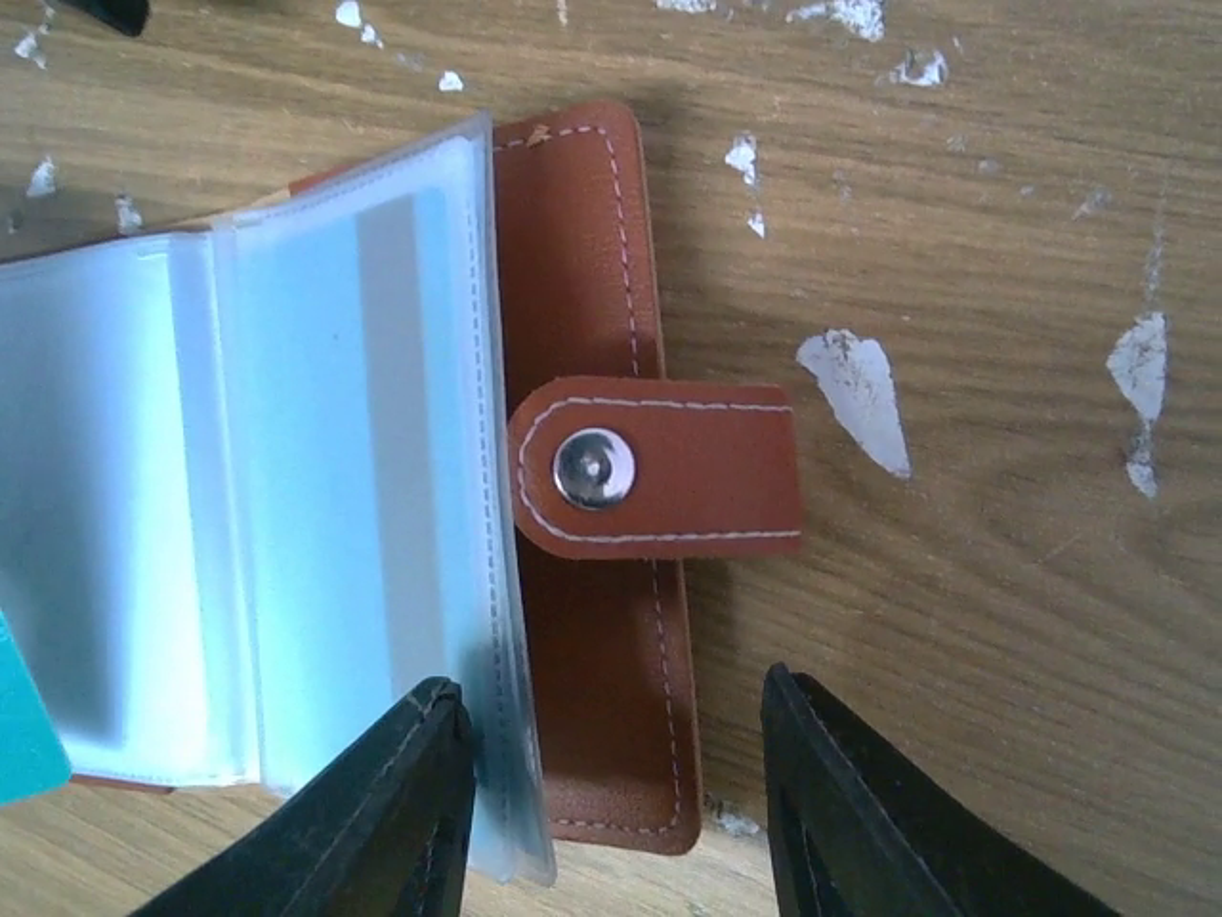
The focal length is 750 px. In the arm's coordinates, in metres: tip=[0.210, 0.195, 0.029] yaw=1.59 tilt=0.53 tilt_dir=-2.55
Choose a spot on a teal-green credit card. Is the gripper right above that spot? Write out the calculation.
Teal-green credit card: at (35, 765)
Going straight down, the gripper lands at: (631, 702)
Offset right in the picture ≈ -0.101 m
Offset up in the picture ≈ -0.017 m
Picture right, in the arm's axes = (cos(yaw), sin(yaw)) = (cos(1.59), sin(1.59)) = (-0.019, 1.000)
Picture up, in the arm's axes = (-sin(yaw), cos(yaw)) = (-1.000, -0.019)
Move = offset right · picture right + offset up · picture up = -0.101 · (-0.019, 1.000) + (-0.017) · (-1.000, -0.019) = (0.019, -0.101) m
Goal = tip + move = (0.210, 0.195) + (0.019, -0.101) = (0.229, 0.094) m
Distance to move = √(0.019² + (-0.101)²) = 0.103 m
Lined up (within 0.02 m)? 0.103 ≥ 0.02, so no
